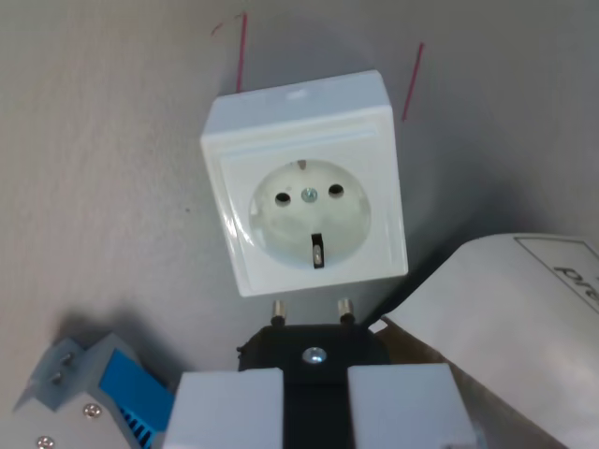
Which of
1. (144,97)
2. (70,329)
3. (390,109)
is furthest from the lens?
(70,329)

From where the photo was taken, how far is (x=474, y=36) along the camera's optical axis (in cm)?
20.9

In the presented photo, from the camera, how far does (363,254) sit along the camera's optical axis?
0.191 metres

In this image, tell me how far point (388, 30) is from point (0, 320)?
21.4 cm

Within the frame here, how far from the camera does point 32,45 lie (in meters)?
0.211

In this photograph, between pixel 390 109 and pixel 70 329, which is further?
pixel 70 329

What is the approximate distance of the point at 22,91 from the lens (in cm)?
21.9

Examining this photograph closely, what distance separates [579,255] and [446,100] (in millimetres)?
75

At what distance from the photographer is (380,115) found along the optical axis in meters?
0.173

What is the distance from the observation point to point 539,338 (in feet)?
0.829

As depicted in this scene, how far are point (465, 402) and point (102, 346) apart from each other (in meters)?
0.174

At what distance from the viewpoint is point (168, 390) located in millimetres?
285

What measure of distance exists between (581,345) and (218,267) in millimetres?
164

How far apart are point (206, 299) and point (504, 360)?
13.9cm

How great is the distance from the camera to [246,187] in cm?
18.0

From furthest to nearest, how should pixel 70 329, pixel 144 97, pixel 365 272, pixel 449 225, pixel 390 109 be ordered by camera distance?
pixel 70 329
pixel 449 225
pixel 144 97
pixel 365 272
pixel 390 109

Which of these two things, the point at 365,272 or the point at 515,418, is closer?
the point at 365,272

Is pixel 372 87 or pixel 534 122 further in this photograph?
pixel 534 122

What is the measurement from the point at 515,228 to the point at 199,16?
15.3 cm

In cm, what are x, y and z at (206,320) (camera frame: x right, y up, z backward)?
(-4.4, -3.9, -26.6)

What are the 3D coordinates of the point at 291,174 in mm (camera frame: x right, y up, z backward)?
(-3, 21, -190)

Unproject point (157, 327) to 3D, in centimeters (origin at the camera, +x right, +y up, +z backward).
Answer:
(-6.7, -4.3, -26.8)

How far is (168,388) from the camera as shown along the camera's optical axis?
0.933 feet
